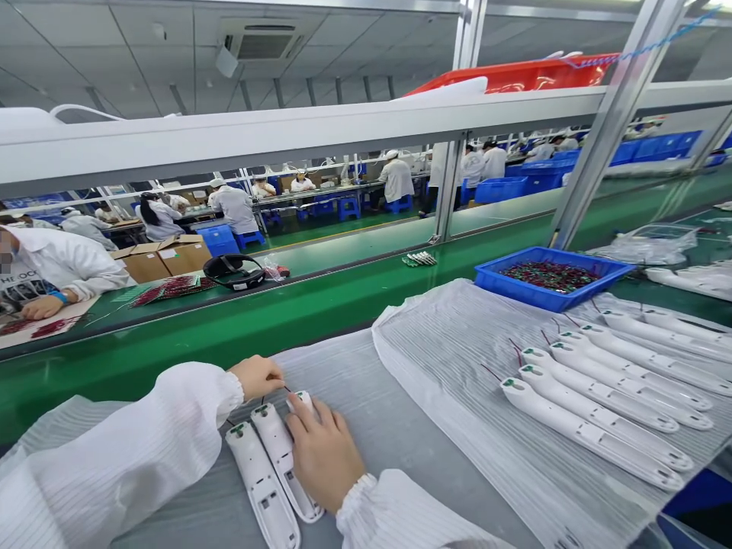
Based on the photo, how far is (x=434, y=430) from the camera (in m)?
0.342

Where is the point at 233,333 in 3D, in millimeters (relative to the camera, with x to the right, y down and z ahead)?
(-308, 187, 511)

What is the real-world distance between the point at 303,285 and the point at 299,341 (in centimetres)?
28.4

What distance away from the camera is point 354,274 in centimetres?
78.6

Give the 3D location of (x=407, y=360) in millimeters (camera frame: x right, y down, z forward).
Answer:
(65, 196, 447)

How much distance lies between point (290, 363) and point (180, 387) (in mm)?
216

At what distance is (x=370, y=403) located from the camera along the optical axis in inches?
14.41

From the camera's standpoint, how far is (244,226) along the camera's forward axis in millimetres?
3089

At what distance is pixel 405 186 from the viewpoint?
437.6 cm

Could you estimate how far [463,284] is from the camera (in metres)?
0.653

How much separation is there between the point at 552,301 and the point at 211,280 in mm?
919

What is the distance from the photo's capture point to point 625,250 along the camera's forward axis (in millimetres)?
850

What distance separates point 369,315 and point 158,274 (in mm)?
1722

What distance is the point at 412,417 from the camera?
355mm

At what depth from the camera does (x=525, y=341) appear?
0.497 m

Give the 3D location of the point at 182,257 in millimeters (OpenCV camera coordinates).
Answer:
(-1359, -168, 1522)
